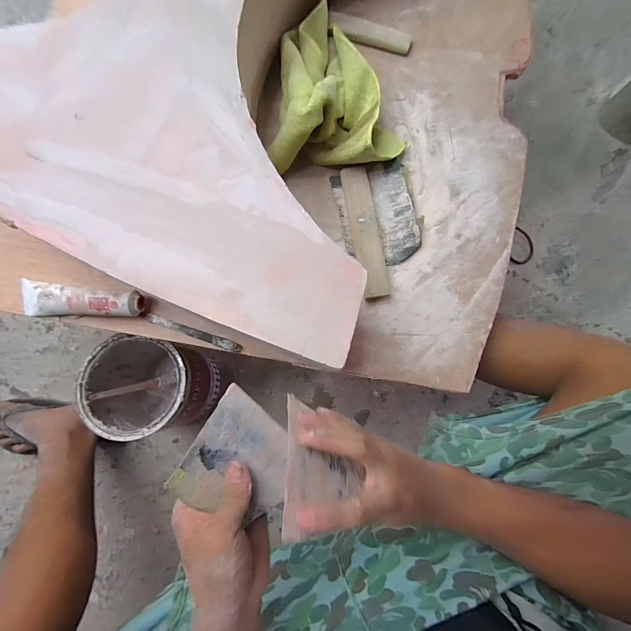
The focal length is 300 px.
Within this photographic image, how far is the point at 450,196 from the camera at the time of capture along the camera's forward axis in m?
0.467

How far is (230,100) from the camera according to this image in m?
0.333

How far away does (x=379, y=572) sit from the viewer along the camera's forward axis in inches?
12.50

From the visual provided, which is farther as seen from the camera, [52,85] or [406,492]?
[52,85]

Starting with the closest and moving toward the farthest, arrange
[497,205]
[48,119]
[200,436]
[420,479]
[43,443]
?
1. [200,436]
2. [420,479]
3. [48,119]
4. [497,205]
5. [43,443]

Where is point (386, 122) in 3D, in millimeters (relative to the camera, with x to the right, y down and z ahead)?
(115, -311, 490)

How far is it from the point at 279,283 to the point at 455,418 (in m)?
0.342

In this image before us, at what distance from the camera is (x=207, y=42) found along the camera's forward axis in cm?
34.5

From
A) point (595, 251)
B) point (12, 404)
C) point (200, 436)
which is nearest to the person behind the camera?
point (200, 436)

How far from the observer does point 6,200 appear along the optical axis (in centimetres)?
31.6

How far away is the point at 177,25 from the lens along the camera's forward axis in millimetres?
351

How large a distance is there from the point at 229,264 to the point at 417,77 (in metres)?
0.473

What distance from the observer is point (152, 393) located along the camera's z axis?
61.8 centimetres

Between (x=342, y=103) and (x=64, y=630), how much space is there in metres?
0.814

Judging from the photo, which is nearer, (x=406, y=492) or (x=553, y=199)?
(x=406, y=492)

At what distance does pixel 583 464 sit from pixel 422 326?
221mm

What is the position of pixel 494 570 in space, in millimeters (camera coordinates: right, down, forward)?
(183, 261, 312)

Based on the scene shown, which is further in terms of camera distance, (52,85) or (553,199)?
(553,199)

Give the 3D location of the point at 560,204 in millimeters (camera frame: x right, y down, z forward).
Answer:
(617, -279, 768)

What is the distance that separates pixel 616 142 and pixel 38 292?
1.294m

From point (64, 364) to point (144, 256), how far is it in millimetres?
555

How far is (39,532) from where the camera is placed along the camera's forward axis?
1.400 feet

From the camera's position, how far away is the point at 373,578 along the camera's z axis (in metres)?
0.314
